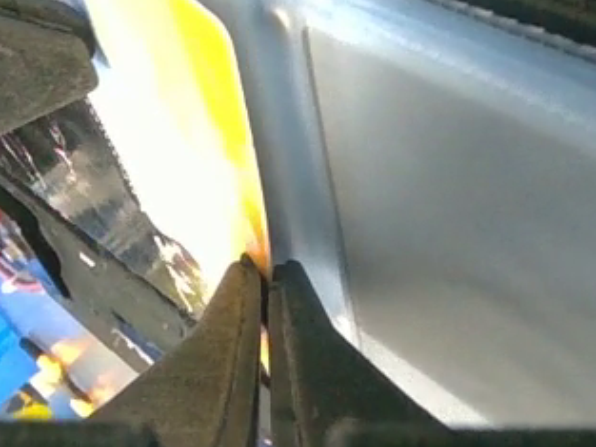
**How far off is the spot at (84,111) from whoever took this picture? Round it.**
21cm

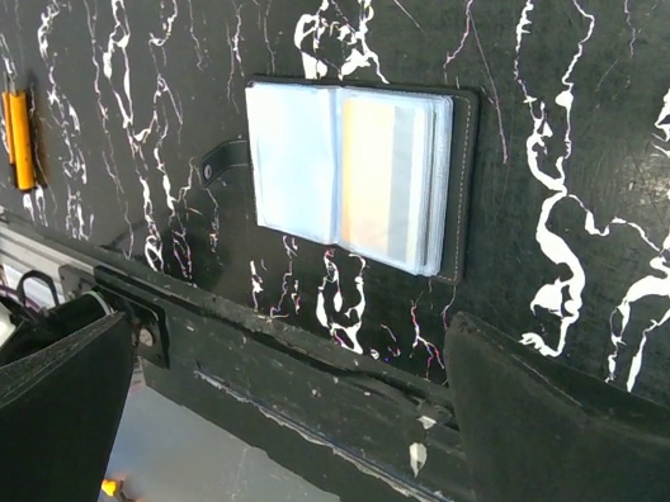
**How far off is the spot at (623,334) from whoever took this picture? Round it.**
27cm

